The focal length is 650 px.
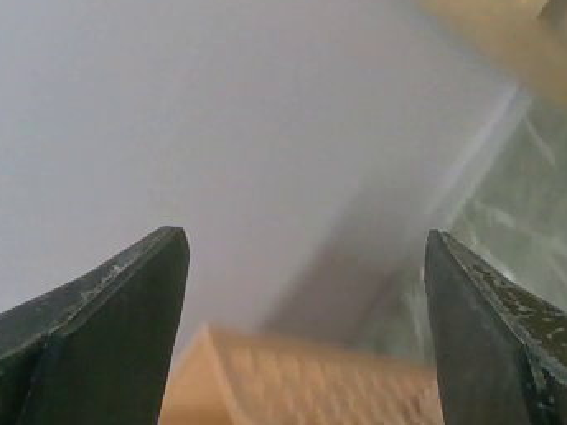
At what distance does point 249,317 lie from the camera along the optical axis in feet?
2.099

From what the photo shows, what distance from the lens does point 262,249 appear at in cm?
59.7

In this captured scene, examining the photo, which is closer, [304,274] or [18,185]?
[18,185]

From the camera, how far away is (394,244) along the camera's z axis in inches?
26.19

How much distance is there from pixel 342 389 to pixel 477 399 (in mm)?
390

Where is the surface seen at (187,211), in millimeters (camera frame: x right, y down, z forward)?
(-78, -1, 540)

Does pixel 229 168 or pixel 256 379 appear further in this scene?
pixel 229 168

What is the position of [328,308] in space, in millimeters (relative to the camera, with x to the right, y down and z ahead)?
(48, 100, 679)

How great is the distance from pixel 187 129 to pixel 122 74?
6.7 centimetres

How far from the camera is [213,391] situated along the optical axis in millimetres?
459

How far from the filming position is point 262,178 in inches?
21.72

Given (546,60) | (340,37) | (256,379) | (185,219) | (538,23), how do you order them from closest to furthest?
1. (538,23)
2. (546,60)
3. (256,379)
4. (340,37)
5. (185,219)

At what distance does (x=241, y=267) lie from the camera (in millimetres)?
599

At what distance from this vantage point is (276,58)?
49.2 cm

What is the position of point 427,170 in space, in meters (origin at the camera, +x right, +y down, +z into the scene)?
(0.142, -0.041, 0.624)

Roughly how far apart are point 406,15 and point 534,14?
0.230m

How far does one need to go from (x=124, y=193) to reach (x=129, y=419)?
410 millimetres

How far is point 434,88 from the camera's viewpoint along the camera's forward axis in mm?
569

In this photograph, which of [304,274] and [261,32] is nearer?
[261,32]

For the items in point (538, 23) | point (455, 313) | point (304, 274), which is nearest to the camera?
point (455, 313)

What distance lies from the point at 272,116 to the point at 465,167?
0.741ft

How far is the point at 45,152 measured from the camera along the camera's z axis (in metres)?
0.462

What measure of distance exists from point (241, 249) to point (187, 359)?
167 millimetres
